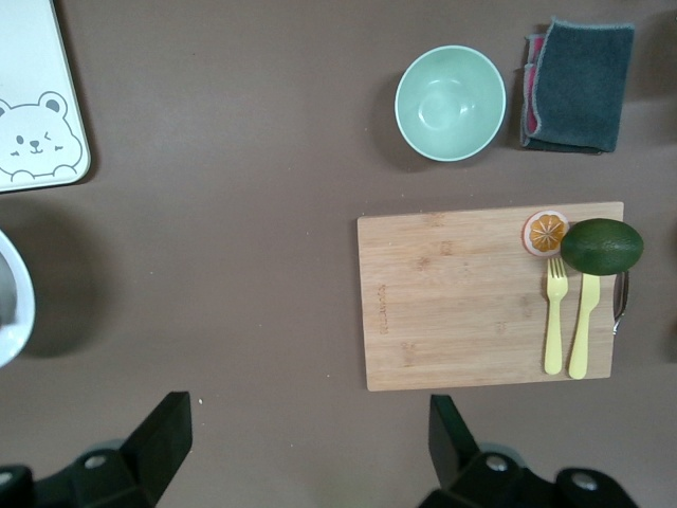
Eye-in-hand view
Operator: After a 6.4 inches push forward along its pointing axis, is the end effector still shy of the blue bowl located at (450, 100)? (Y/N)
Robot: Y
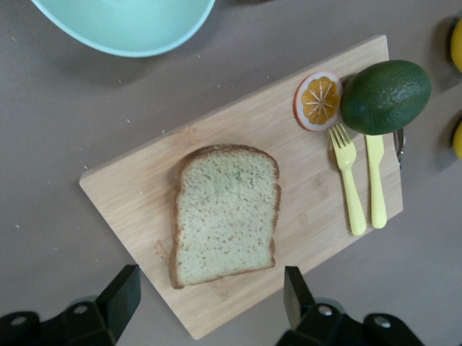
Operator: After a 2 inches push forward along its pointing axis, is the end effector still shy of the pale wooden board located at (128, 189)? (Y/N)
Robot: Y
